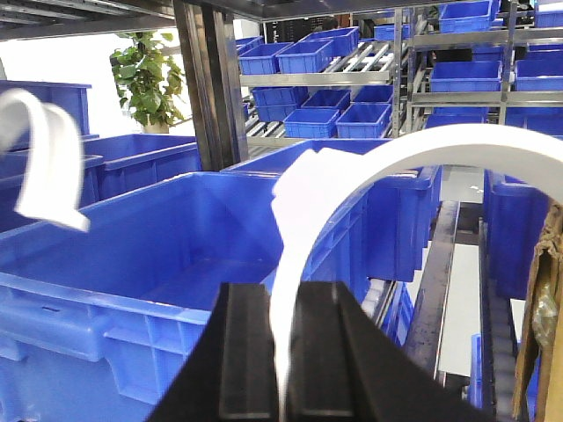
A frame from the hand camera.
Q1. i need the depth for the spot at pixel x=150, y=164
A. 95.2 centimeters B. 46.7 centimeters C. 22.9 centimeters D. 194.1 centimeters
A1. A

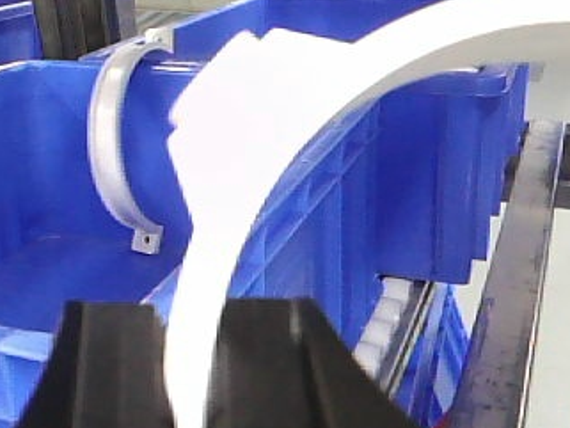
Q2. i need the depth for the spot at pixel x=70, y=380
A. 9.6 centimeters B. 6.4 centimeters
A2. A

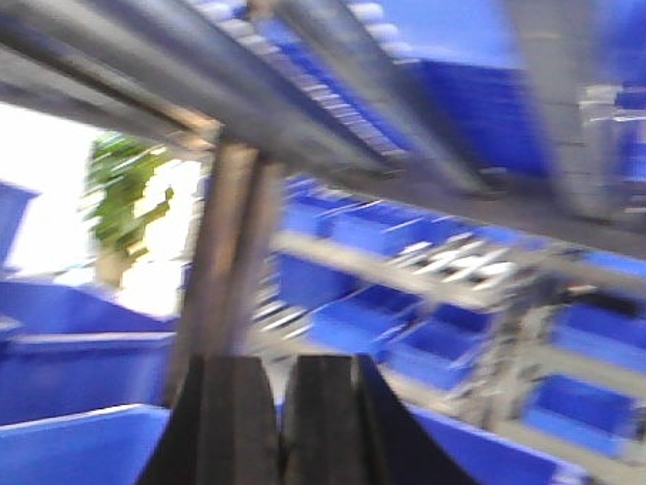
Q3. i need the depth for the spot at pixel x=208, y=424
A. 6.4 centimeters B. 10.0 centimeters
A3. B

